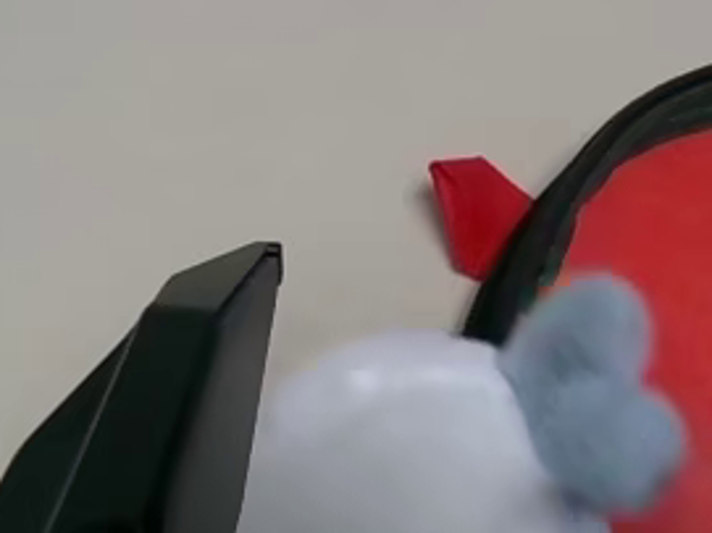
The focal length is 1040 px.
<question>Which is further off, pixel [474, 303] or pixel [95, 479]? Return JSON.</question>
<answer>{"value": "pixel [474, 303]"}</answer>
<question>Measure the straight-line distance from pixel [66, 515] to pixel [495, 229]. (in m) Round it. Return JSON.</question>
<answer>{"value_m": 0.17}</answer>
<question>Guess how far pixel [495, 229] is from the lens. (in m) Round it. Return JSON.</question>
<answer>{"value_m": 0.24}</answer>
<question>Pixel [579, 187] or pixel [66, 515]: which one is farther away from the camera? Return JSON.</question>
<answer>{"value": "pixel [579, 187]"}</answer>
<question>If you measured straight from pixel [95, 479] to pixel [474, 303] with a ruler, what would you get? (in m) Round it. Return JSON.</question>
<answer>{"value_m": 0.15}</answer>
<question>How much distance separates the camera from pixel [240, 219]? (in m) Round it. Return JSON.</question>
<answer>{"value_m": 0.24}</answer>
